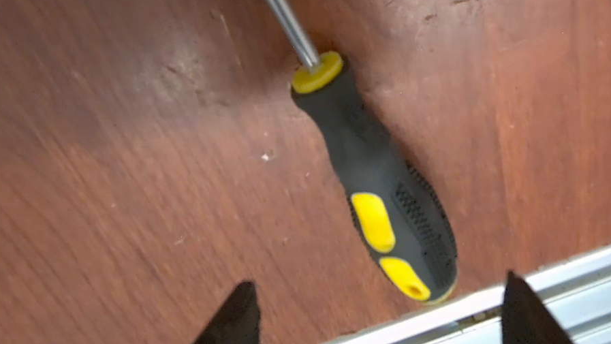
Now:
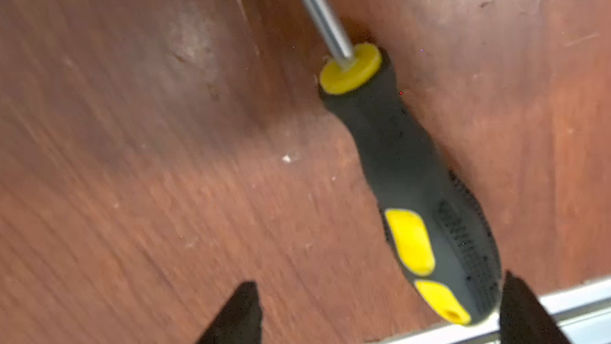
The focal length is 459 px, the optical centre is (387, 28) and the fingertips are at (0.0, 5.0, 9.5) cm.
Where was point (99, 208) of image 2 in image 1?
[98, 208]
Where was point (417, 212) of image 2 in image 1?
[377, 194]
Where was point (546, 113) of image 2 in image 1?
[489, 110]
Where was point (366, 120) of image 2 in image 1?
[332, 116]
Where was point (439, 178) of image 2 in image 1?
[396, 166]
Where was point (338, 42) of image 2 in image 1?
[306, 50]
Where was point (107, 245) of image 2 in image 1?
[104, 244]
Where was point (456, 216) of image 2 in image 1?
[412, 197]
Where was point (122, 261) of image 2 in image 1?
[118, 259]
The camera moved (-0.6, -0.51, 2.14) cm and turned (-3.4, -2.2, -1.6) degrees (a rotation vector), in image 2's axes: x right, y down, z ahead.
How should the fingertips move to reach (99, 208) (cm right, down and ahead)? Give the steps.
In image 1: (98, 208)
Lens distortion: small
With the camera's turn undone = (98, 208) rotated by (3.4, 2.2, 1.6) degrees = (123, 166)
Shift in y = 166 − 208 = -42 px
Pixels from centre = 166 − 28 = 138 px
Depth = (focal length × move down − pixels from centre × move ahead) ÷ shift = (459 × (-0.51) − 138 × 2.14) ÷ (-42) = (-234.09 − 295.32) ÷ (-42) = -529.41 ÷ (-42) = 12.6 cm
Right of the camera ≈ -7.9 cm
Down from the camera ≈ 4.6 cm
Offset = (right, down, depth) − fingertips = (-7.9, 4.6, 12.6) − (0.0, 5.0, 9.5) = (-7.9, -0.4, 3.1) cm
Would closing now pinch that exact spot? no
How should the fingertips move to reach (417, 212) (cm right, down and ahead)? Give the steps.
In image 1: (377, 194)
Lens distortion: small
With the camera's turn undone = (377, 194) rotated by (3.4, 2.2, 1.6) degrees = (390, 164)
Shift in y = 164 − 212 = -48 px
Pixels from centre = 164 − 28 = 136 px
Depth = (focal length × move down − pixels from centre × move ahead) ÷ shift = (459 × (-0.51) − 136 × 2.14) ÷ (-48) = (-234.09 − 291.04) ÷ (-48) = -525.13 ÷ (-48) = 10.9 cm
Right of the camera ≈ 0.7 cm
Down from the camera ≈ 4.1 cm
Offset = (right, down, depth) − fingertips = (0.7, 4.1, 10.9) − (0.0, 5.0, 9.5) = (0.7, -0.9, 1.4) cm
Would closing now pinch that exact spot? no
